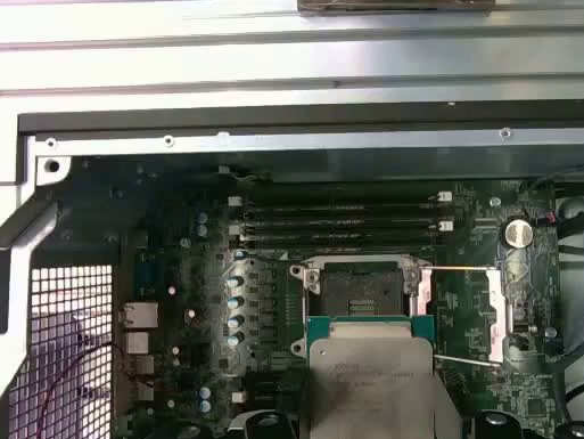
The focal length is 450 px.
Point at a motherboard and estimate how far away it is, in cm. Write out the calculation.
Position in the image: (248, 262)
Edge pixels: (126, 303), (558, 306)
Apparent span = √((558 − 126)² + (306 − 303)²) = 432 px
Actual span ≈ 30.0 cm
Distance from the camera = focal length × actual span ÷ apparent span = 450 × 30.0 ÷ 432 = 31.2 cm
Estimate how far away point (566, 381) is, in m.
0.330
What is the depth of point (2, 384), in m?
0.192
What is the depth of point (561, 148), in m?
0.192
